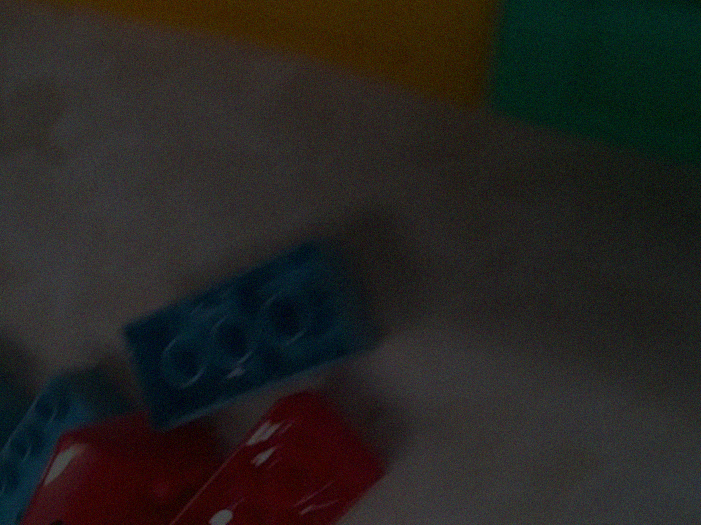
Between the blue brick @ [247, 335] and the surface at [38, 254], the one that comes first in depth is the blue brick @ [247, 335].
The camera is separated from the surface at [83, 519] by 0.157 m.
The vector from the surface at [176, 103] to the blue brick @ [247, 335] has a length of 0.083 m.
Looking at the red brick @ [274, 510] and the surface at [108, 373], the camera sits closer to the red brick @ [274, 510].
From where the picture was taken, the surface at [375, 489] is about 0.176 m away.
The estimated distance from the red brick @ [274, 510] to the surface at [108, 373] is 0.080 m.
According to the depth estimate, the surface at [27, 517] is 0.154 m from the camera.
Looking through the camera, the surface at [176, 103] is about 0.205 m away.
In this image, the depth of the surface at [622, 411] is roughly 0.158 m.
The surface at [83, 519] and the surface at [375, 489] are 0.077 m apart.
